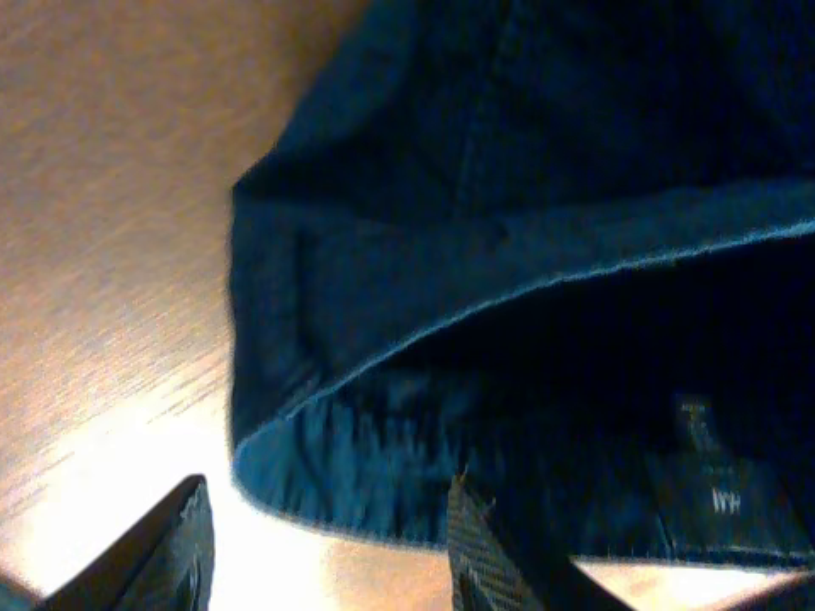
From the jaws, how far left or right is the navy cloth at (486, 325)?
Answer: right: 6 cm
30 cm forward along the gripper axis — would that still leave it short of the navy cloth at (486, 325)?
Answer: no
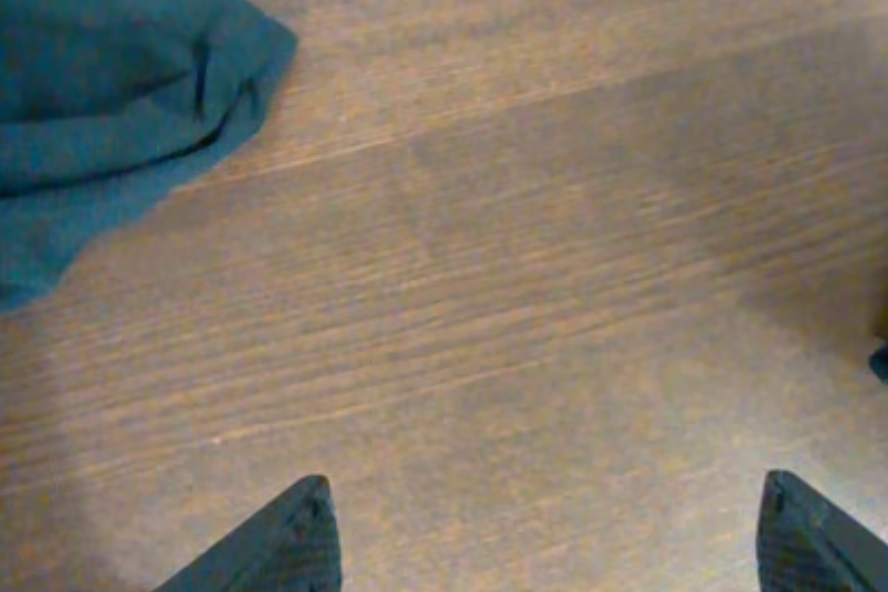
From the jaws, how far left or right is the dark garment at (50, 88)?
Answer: left: 20 cm
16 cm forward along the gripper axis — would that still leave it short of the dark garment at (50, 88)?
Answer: yes
